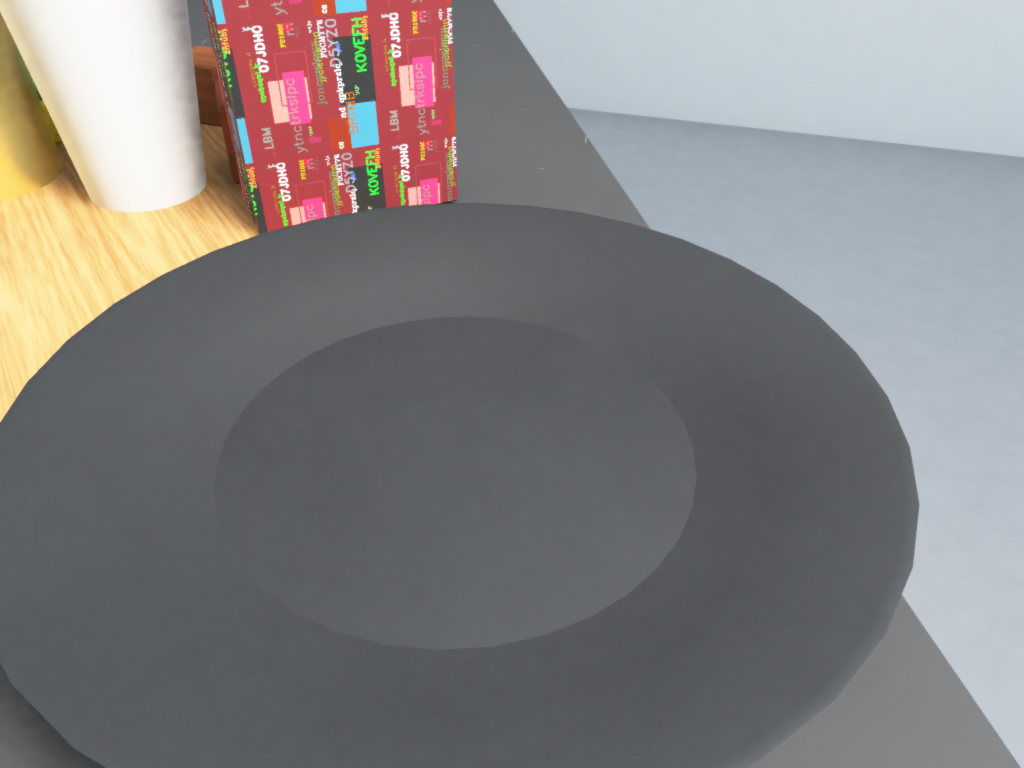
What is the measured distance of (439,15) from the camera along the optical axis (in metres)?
0.326

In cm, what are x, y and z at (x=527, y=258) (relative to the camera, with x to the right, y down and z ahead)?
(0.6, -4.8, 30.5)

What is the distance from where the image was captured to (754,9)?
9.103ft

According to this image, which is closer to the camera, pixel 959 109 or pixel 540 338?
pixel 540 338

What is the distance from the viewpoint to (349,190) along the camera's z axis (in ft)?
1.158

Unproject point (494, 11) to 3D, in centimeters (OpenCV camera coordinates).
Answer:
(-1.5, -31.9, 68.1)

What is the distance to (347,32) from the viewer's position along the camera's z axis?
0.315m

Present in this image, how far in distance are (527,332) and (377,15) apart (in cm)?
14.5

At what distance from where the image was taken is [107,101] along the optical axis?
0.330 m

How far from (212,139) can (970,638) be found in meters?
1.308

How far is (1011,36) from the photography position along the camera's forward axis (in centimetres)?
260.9

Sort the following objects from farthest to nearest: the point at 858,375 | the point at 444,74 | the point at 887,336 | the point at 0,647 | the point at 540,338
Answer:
the point at 887,336 > the point at 444,74 > the point at 540,338 > the point at 858,375 > the point at 0,647

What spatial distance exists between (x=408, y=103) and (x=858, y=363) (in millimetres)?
214

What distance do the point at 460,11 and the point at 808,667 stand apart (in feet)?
2.133

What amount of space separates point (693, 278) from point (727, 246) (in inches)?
81.81

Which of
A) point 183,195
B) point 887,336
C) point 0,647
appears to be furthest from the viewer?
point 887,336

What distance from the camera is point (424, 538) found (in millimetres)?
208

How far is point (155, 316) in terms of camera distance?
260mm

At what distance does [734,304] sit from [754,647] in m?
0.135

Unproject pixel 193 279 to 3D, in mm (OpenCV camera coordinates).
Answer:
(-110, -36, 275)

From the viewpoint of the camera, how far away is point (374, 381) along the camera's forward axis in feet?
0.855

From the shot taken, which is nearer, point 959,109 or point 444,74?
point 444,74

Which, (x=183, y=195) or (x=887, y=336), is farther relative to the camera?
(x=887, y=336)
